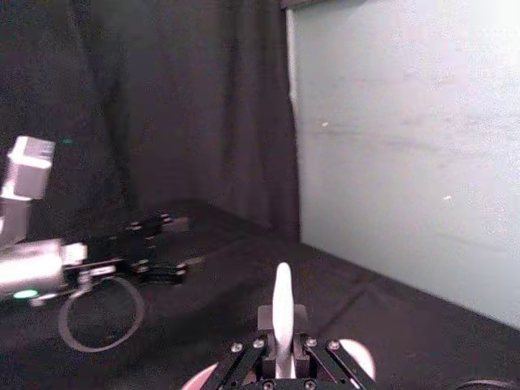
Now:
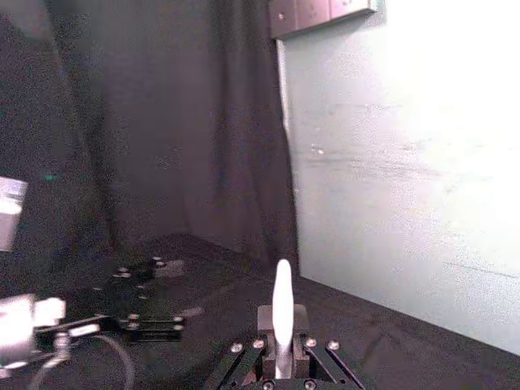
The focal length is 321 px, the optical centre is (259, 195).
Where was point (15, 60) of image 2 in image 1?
[36, 28]
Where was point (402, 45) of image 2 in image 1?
[408, 19]
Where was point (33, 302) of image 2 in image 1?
[61, 245]
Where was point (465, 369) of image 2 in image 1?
[426, 318]
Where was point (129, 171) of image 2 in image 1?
[142, 137]
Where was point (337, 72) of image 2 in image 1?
[344, 45]
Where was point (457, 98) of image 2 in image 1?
[456, 74]
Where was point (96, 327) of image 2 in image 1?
[112, 269]
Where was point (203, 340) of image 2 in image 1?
[203, 287]
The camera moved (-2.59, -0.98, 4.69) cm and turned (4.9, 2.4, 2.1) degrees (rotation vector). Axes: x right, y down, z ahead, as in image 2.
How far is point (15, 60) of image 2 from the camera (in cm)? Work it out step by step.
In image 1: (36, 28)
Lens distortion: small
Without the rotation = (36, 28) rotated by (-4.9, -2.4, -2.1) degrees = (19, 65)
Disparity in y = 65 − 60 = 5 px, too small to triangulate
Depth by eye ≈ 59.6 cm
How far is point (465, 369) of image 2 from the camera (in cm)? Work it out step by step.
In image 1: (426, 318)
Lens distortion: small
Without the rotation = (426, 318) rotated by (-4.9, -2.4, -2.1) degrees = (420, 341)
Disparity in x = 420 − 465 = -45 px
Pixels from centre = 420 − 259 = 161 px
Depth = (focal length × move right − pixels from centre × move ahead) / disparity = (321 × (-2.59) − 161 × 4.69) / (-45) = (-831.39 − 755.09) / (-45) = -1586.48 / (-45) = 35.3 cm
